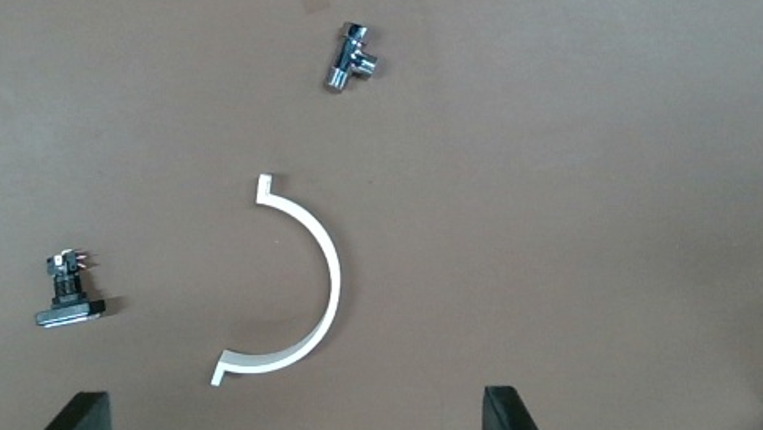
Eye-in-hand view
How far the fingers are from the white curved strip (mm)? Leave out the unit.
432
